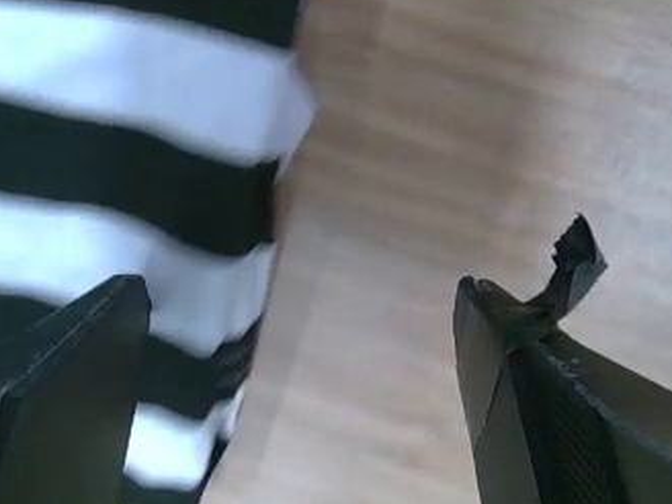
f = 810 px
(1) Would the spot at [541, 339] be farther from the viewpoint than the spot at [128, 74]?
Solution: No
(2) Estimate the distance from the camera to the spot at [19, 257]. Answer in mm. Tell me briefly.
Solution: About 161 mm from the camera.
(3) In this picture, how far from the camera is the spot at [533, 52] in mm? Tell me briefly.
Solution: 147 mm, roughly.
(4) Estimate the distance that separates the spot at [128, 74] and the spot at [19, 257]. Answer in mm. Tell me briefly.
Solution: Straight line: 46 mm.
(5) Give me the depth of the spot at [472, 222]. Answer in mm. Tell me briefly.
Solution: Roughly 164 mm from the viewpoint.
